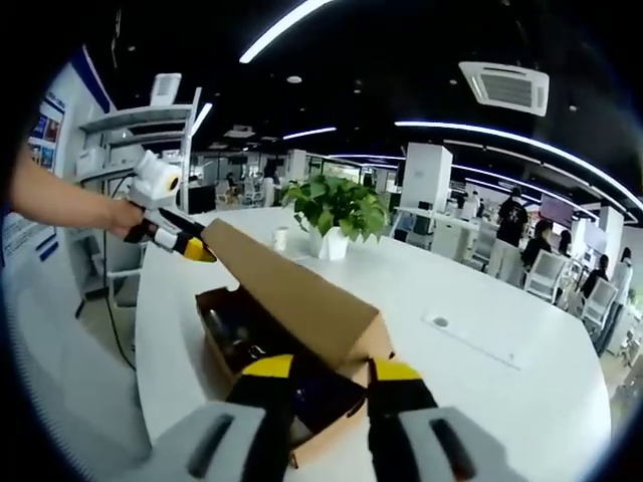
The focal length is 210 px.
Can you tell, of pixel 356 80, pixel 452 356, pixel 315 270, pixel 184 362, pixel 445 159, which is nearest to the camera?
pixel 184 362

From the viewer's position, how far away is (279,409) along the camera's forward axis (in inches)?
2.38

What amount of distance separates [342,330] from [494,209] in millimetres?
7009

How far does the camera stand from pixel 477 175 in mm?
5033

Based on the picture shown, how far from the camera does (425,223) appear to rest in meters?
4.36

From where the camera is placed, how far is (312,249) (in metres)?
0.78

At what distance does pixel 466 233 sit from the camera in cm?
276.8

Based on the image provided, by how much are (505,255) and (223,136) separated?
7.28 meters

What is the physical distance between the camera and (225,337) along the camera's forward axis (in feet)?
0.95

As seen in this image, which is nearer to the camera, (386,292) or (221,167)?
(386,292)

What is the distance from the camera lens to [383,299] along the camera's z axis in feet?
1.75

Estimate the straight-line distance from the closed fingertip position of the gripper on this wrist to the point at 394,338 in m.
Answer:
0.31

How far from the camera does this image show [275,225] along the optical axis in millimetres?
1173

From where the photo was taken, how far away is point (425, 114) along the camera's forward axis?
3013 mm

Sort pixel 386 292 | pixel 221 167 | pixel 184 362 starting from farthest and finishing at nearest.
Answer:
pixel 221 167 → pixel 386 292 → pixel 184 362

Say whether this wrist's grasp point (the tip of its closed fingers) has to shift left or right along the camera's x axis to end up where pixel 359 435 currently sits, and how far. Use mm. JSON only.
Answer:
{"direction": "right", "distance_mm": 25}

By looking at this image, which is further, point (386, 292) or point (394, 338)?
point (386, 292)

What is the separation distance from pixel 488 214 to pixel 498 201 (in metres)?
0.58

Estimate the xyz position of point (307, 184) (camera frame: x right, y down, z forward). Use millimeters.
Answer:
(-75, -246, 668)

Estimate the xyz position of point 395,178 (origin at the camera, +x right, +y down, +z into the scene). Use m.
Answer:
(1.886, -2.344, 5.669)

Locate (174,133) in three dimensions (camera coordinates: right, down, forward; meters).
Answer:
(-2.293, -1.842, 2.049)

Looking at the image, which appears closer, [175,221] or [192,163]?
[175,221]

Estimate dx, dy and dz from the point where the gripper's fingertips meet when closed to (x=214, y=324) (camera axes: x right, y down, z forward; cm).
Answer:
(-20.0, 5.3, 16.7)

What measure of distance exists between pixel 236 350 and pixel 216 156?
693.3 cm

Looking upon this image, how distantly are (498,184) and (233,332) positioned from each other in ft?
23.78

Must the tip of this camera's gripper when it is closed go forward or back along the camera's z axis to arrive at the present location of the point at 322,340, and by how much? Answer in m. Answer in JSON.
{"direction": "back", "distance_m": 0.022}

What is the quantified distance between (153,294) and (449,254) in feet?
10.68
